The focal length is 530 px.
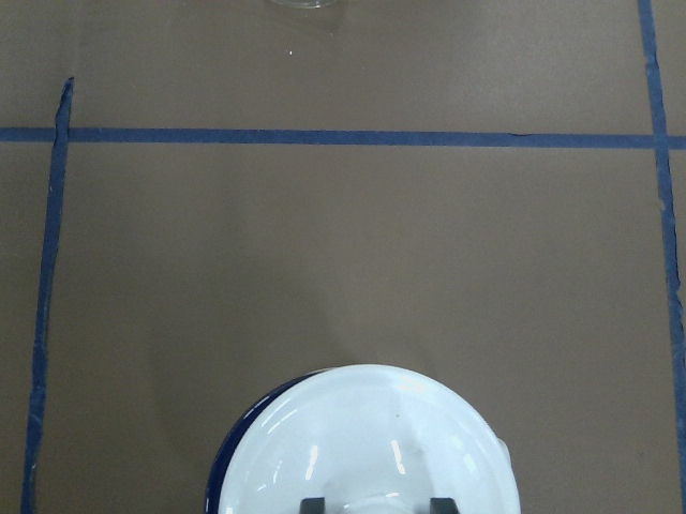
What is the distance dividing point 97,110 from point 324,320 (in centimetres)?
20.0

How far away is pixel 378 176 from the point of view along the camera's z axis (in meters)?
0.338

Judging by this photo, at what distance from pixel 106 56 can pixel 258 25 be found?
0.332 ft

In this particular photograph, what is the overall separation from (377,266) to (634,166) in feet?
0.600

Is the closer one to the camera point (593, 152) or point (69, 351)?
point (69, 351)

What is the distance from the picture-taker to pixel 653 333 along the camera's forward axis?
13.08 inches

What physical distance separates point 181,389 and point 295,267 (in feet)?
0.327

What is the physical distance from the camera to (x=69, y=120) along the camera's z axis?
0.335m

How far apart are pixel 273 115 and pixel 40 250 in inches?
6.59

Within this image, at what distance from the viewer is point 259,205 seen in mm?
332

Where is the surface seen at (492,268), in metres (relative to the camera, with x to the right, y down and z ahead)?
(0.066, 0.007, 0.333)

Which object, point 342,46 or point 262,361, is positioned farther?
point 342,46

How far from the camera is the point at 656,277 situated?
33.7 cm

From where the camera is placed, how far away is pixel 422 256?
1.088ft

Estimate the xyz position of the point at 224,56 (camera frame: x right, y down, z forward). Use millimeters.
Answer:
(-109, -133, 345)

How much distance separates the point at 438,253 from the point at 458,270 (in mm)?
16

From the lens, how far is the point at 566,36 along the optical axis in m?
0.359

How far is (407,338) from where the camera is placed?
324mm

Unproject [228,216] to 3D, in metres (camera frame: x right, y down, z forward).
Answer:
(-0.101, -0.026, 0.330)

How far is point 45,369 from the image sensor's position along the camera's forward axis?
31.3 centimetres

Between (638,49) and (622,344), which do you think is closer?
(622,344)
